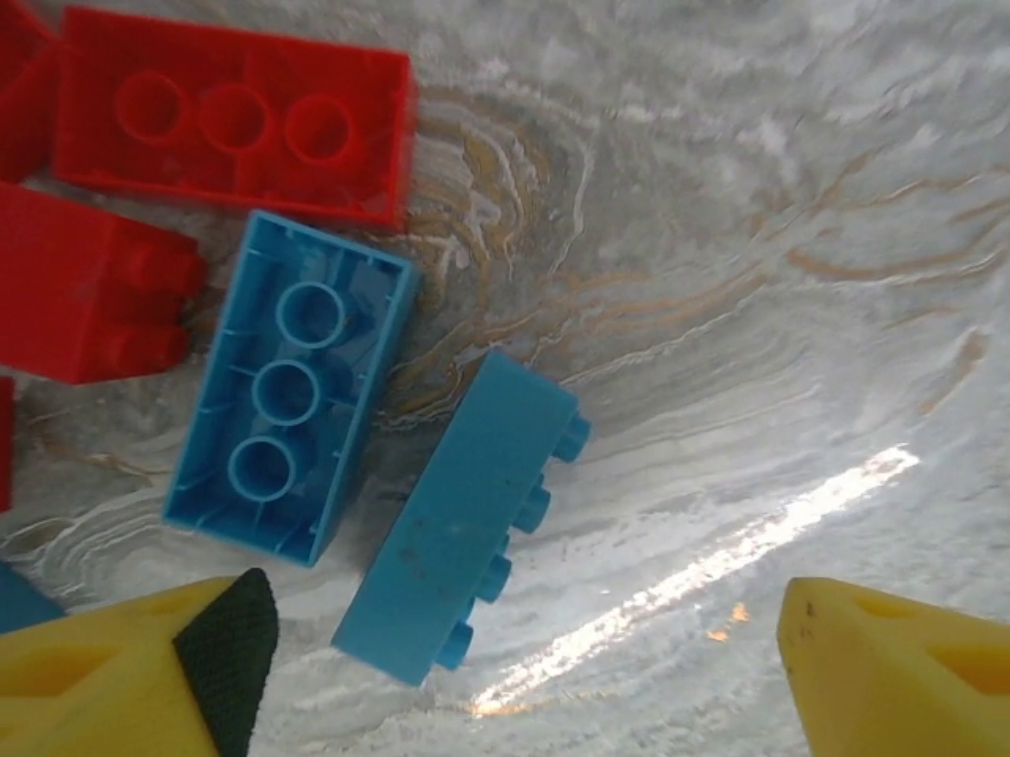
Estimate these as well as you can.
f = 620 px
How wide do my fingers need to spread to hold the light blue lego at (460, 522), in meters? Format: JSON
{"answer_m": 0.021}
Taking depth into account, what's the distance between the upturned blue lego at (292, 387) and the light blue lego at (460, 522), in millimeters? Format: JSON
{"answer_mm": 44}
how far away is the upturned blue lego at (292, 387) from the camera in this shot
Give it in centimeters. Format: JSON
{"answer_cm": 12.6}
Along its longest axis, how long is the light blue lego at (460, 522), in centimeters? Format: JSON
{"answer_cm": 6.3}
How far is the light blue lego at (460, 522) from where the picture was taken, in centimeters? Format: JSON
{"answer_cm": 11.5}
